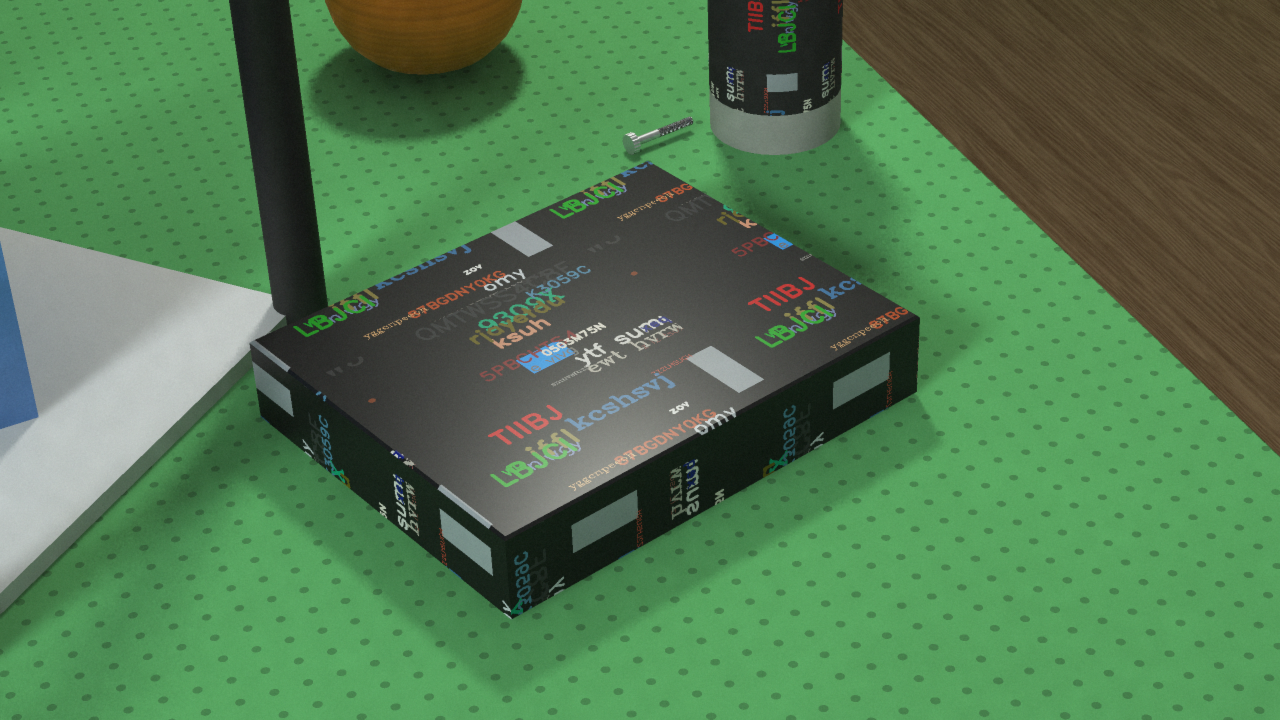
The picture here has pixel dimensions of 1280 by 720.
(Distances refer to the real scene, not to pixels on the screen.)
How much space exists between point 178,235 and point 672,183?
6.46 inches

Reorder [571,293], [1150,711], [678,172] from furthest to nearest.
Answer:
[678,172], [571,293], [1150,711]

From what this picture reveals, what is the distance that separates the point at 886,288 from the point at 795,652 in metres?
0.17

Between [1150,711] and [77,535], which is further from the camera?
[77,535]

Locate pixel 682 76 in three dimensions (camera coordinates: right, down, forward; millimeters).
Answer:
(15, -101, 856)

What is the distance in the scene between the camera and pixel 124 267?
2.472 feet

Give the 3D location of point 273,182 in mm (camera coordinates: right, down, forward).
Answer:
(-107, -52, 701)

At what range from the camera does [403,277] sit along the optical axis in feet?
2.31

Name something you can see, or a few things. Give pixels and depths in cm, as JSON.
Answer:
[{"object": "box", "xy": [583, 380], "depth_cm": 65.8}]

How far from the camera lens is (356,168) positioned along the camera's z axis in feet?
2.66

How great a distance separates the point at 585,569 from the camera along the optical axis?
0.63 meters

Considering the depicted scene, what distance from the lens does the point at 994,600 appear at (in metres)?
0.62

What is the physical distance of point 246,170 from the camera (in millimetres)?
812

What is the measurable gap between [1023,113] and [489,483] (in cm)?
150.9

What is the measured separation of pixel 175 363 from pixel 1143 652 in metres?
0.29

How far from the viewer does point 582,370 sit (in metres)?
0.66

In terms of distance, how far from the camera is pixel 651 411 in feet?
2.12
